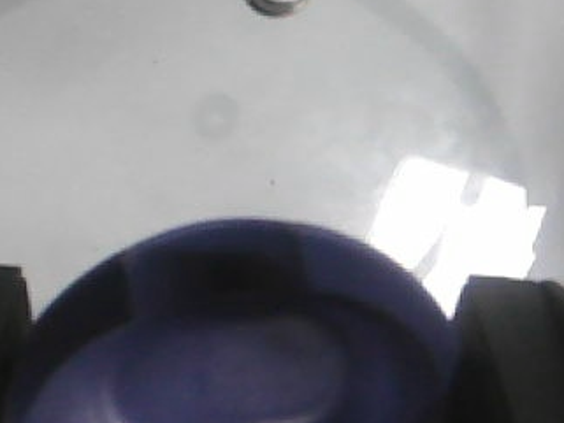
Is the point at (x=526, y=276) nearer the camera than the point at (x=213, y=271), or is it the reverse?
point at (x=213, y=271)

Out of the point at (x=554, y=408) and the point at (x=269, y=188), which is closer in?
point at (x=554, y=408)

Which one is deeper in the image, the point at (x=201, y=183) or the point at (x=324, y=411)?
point at (x=201, y=183)

